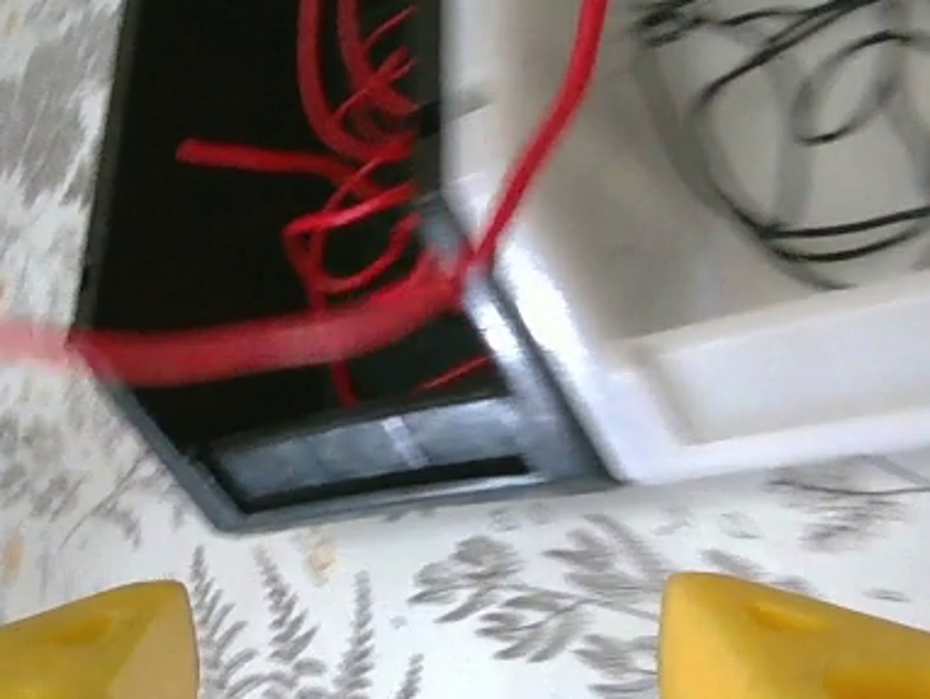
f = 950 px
The fingertips lie closer to one of the black tray located at x=363, y=456 and the white tray located at x=848, y=361: the white tray.
